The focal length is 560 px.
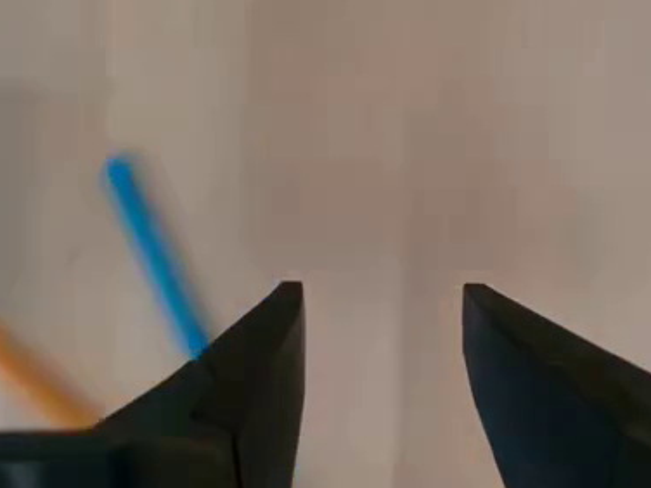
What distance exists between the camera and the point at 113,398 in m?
0.203

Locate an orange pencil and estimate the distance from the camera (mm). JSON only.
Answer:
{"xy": [0, 350], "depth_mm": 204}

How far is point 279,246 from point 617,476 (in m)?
0.135

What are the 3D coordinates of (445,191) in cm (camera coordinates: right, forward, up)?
(3.8, 17.5, 1.7)

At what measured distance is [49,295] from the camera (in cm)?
19.9

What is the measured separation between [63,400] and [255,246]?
93 mm

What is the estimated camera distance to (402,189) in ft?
0.578

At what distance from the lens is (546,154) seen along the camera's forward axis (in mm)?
169

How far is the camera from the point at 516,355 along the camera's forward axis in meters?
0.082

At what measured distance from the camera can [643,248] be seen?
0.559ft

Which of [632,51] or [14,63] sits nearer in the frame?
[632,51]

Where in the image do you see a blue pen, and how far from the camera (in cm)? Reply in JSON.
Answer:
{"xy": [156, 256], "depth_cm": 18.9}

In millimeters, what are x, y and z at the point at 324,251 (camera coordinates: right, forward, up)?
(0, 183, -2)

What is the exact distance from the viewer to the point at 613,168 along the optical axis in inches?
6.58

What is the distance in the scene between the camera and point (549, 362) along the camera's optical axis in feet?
0.244

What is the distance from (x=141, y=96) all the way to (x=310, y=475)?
0.142 metres

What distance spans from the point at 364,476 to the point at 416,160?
0.110 metres

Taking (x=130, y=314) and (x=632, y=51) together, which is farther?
(x=130, y=314)
